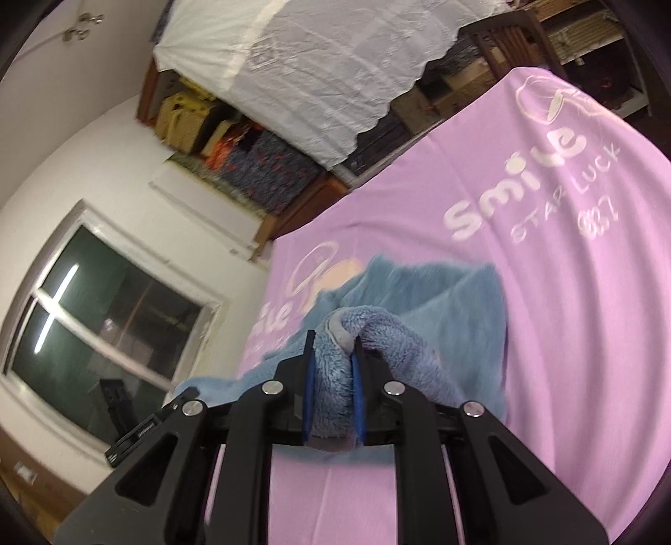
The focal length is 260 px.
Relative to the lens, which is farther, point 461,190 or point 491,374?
point 461,190

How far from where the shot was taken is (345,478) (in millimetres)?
207

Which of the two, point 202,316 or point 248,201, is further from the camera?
point 248,201

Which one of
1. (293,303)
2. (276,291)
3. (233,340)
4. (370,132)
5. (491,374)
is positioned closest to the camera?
(491,374)

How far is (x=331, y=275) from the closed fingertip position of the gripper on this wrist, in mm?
356

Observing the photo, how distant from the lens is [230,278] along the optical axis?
55.50 inches

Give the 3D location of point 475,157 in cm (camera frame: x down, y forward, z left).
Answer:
(-17.8, 31.6, -21.9)

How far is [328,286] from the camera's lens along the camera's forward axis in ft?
1.545

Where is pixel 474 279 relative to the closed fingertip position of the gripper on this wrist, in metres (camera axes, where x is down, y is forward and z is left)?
(-0.032, 0.070, -0.123)

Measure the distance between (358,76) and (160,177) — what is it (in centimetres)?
124.2

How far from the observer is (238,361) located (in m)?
1.284

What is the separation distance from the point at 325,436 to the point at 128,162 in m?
1.811

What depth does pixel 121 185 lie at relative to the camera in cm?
107.5

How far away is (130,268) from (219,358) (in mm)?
721

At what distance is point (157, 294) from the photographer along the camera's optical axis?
3.915 feet

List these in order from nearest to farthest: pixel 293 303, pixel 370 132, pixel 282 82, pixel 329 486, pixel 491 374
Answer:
pixel 491 374, pixel 329 486, pixel 293 303, pixel 282 82, pixel 370 132

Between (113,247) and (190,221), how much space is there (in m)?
0.512

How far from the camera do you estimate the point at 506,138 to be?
0.894ft

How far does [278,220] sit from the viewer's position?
1.601 meters

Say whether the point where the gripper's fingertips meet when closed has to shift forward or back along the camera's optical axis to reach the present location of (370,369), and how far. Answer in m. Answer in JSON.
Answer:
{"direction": "back", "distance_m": 0.040}

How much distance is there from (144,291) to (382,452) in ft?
4.726

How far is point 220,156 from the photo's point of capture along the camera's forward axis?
4.487 ft

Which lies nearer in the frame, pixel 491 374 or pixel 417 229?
pixel 491 374

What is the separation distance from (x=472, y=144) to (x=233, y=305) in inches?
53.39

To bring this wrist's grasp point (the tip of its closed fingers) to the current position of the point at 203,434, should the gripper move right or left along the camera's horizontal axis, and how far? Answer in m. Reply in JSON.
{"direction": "left", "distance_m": 0.039}

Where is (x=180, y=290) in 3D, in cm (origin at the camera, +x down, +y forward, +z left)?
(8.9, 128.4, 85.8)

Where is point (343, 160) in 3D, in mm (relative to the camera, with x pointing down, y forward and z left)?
(-516, 1080, -56)
